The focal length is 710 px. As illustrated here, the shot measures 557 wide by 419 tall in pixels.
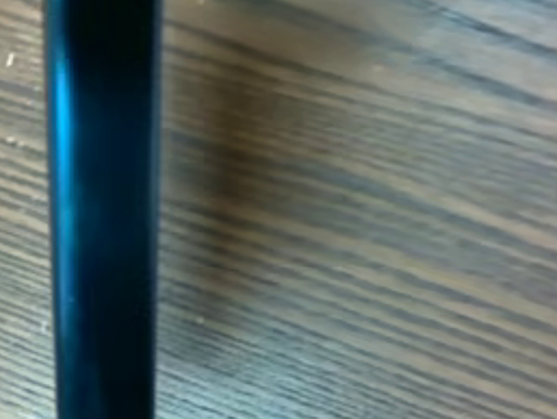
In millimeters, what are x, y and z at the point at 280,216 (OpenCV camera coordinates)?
(0, 2, 170)

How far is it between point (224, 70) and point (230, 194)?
2.9 cm

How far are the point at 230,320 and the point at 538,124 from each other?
0.080 metres

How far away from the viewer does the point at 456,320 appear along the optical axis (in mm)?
173

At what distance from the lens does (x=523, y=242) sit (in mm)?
168

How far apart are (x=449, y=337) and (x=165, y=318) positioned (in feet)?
0.222

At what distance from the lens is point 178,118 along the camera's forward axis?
0.544ft

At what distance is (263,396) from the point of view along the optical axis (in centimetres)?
18.1

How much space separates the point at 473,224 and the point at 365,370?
4.3 centimetres

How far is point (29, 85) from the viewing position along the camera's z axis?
0.165m

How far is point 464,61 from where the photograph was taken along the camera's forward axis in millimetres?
160

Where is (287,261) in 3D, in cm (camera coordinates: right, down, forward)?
(0.1, 1.3, 17.2)

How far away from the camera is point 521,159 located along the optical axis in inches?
6.45

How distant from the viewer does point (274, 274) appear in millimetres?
173

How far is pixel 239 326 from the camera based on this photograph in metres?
0.177

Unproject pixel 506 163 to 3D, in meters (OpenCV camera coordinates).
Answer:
(0.047, -0.010, 0.164)

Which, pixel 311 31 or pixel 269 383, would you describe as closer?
pixel 311 31

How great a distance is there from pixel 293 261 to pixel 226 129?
35mm

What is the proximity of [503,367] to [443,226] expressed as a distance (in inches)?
1.45
